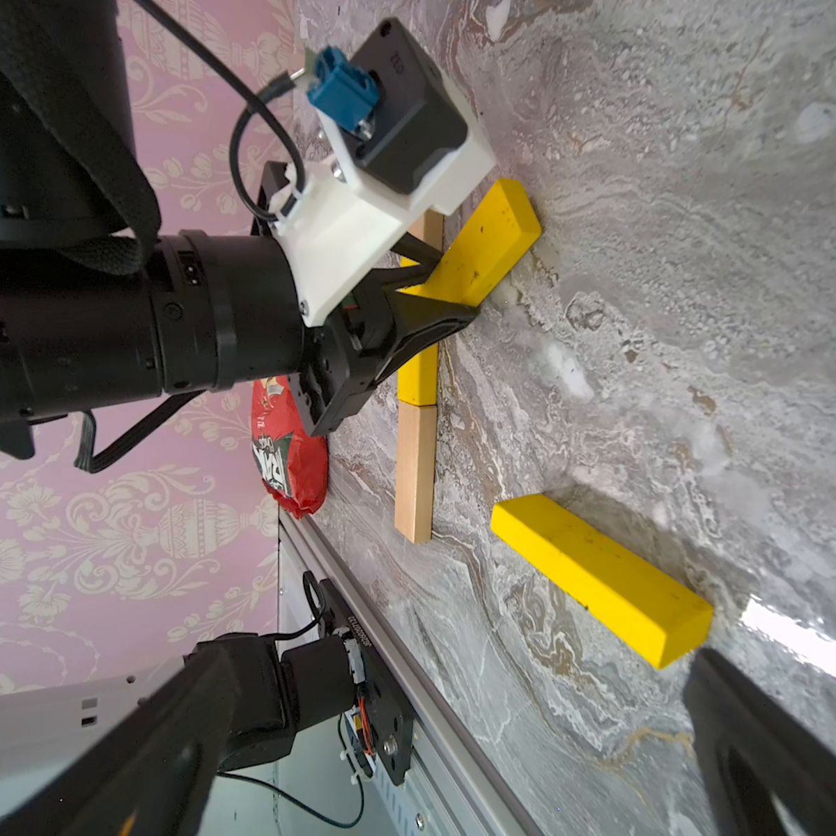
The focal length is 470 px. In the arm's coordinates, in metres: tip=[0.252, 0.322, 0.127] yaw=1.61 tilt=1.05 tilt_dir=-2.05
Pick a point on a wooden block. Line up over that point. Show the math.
Wooden block: at (650, 611)
Where the gripper would land: (740, 567)
Offset right in the image ≈ -0.017 m
Offset up in the image ≈ -0.013 m
Image right, in the arm's axes = (cos(yaw), sin(yaw)) = (cos(1.61), sin(1.61)) = (-0.039, 0.999)
Image up, in the arm's axes = (-sin(yaw), cos(yaw)) = (-0.999, -0.039)
Move = offset right × image right + offset up × image up = -0.017 × (-0.039, 0.999) + (-0.013) × (-0.999, -0.039) = (0.014, -0.016) m
New position = tip + move = (0.252, 0.322) + (0.014, -0.016) = (0.266, 0.306) m
Distance to move = √(0.014² + (-0.016)²) = 0.021 m
Lined up to begin with (within 0.02 m)? 0.021 ≥ 0.02, so no
